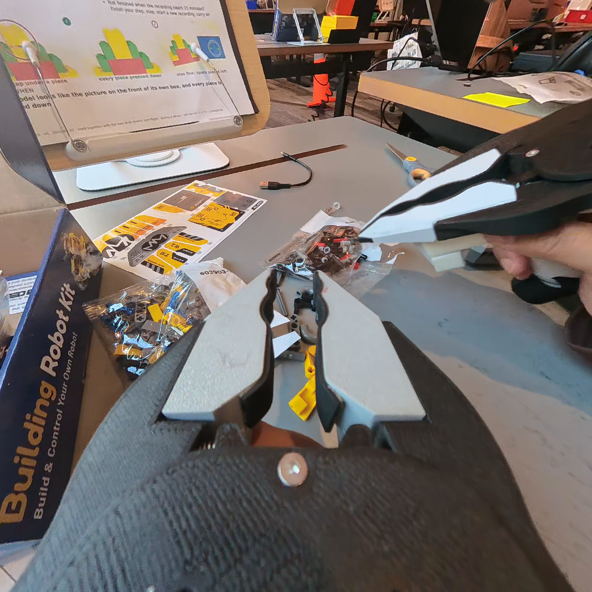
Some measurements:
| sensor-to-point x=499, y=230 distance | 13.8 cm |
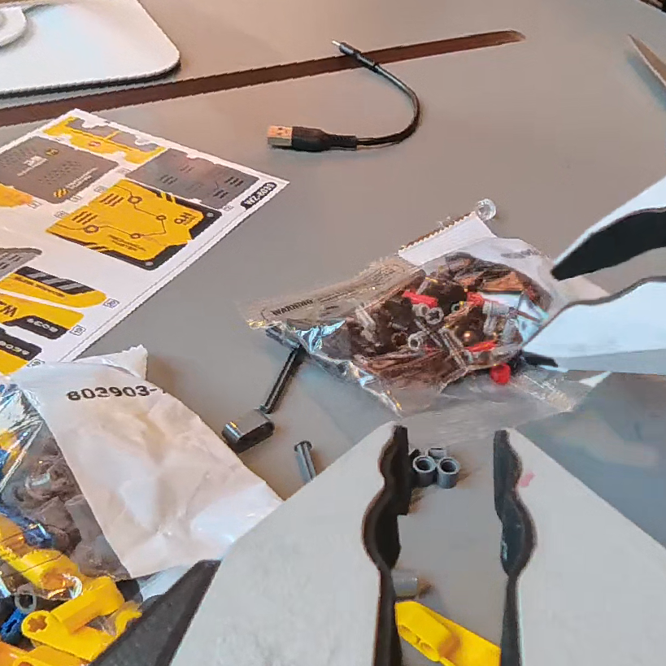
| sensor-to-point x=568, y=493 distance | 10.1 cm |
